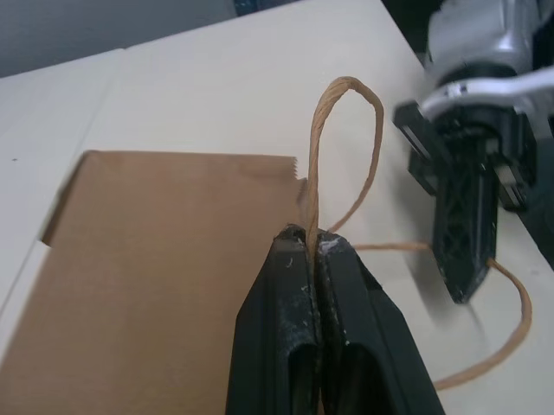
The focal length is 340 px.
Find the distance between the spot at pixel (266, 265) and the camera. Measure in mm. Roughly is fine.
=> 74mm
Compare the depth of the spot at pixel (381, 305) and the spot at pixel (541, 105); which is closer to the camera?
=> The spot at pixel (381, 305)
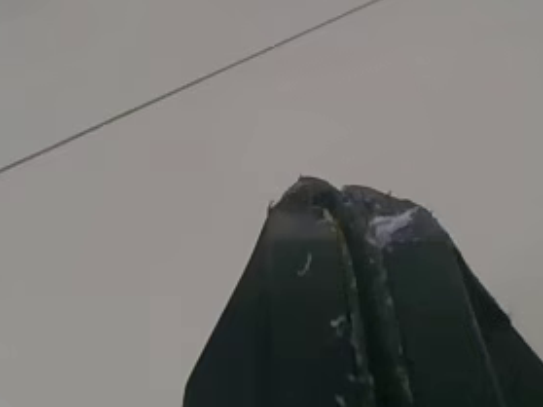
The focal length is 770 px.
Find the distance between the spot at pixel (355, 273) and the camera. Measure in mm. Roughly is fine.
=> 74mm
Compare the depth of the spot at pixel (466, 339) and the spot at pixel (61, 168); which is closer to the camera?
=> The spot at pixel (466, 339)
